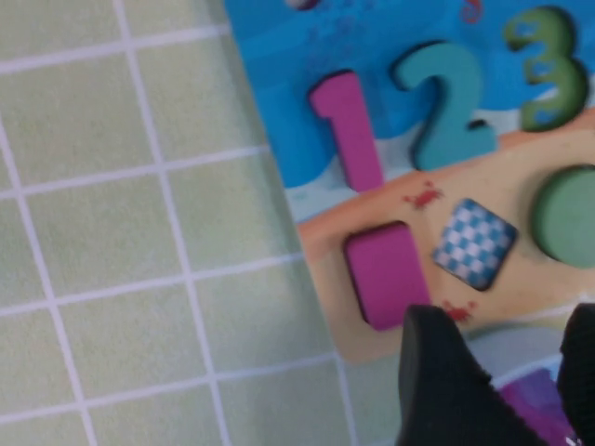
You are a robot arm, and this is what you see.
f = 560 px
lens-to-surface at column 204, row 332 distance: 22.2 cm
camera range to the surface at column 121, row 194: 21.1 cm
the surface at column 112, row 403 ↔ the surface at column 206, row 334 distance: 4.7 cm
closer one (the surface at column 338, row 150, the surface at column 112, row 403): the surface at column 338, row 150
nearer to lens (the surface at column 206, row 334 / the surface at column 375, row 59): the surface at column 375, row 59
